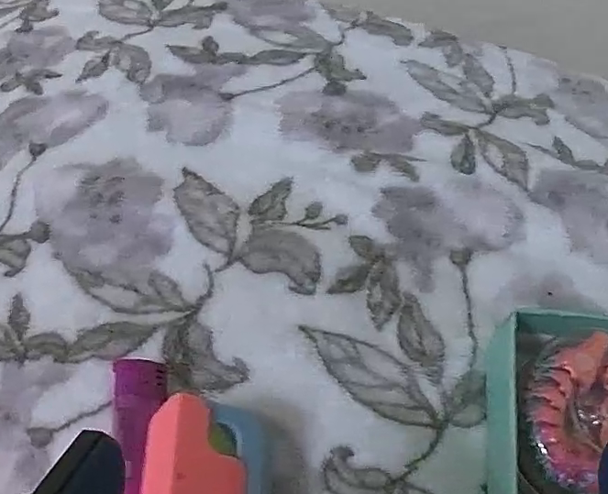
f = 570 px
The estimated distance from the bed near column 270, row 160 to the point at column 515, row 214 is 12.4 centimetres.
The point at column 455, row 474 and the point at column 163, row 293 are 13.5 centimetres apart.
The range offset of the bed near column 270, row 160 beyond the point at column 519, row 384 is 8.4 centimetres.
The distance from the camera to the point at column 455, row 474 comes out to 19.2 centimetres.
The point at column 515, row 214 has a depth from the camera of 26.5 centimetres.
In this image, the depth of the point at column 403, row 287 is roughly 23.6 centimetres.
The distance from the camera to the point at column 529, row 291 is 24.1 centimetres.
